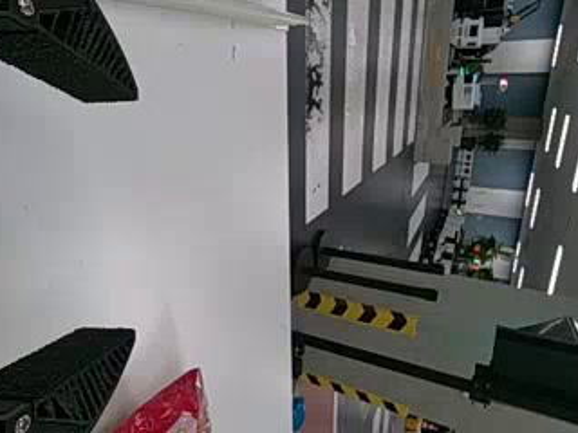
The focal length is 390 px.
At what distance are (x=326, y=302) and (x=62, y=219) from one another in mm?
2449

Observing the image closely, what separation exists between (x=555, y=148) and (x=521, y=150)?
4.22m

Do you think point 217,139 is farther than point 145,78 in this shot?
Yes

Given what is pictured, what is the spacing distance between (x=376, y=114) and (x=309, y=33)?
5.831 feet

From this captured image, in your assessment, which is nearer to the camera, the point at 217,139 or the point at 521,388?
the point at 217,139

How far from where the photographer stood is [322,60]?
257.3cm

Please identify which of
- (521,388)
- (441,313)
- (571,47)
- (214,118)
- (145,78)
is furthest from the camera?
(571,47)

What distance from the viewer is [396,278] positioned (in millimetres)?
3135

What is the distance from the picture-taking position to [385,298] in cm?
269.7

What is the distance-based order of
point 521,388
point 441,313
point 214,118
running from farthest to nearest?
point 441,313 > point 521,388 > point 214,118

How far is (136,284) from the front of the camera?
14.87 inches

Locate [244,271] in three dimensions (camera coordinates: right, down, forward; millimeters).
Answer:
(-62, 78, 554)

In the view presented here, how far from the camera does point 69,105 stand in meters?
0.29

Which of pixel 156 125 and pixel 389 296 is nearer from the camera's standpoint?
pixel 156 125

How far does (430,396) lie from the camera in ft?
8.19

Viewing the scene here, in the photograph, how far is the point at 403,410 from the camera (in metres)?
2.59

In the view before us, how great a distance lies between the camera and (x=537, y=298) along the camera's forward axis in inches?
105.16

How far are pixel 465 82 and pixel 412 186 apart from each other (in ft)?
10.75

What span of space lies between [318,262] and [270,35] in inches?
100.71

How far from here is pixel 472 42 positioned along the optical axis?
7.95m

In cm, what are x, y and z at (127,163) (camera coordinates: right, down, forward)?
(-14.6, -4.8, 35.0)

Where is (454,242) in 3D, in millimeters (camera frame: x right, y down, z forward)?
(4456, 706, 10603)

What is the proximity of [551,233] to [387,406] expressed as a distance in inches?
318.53
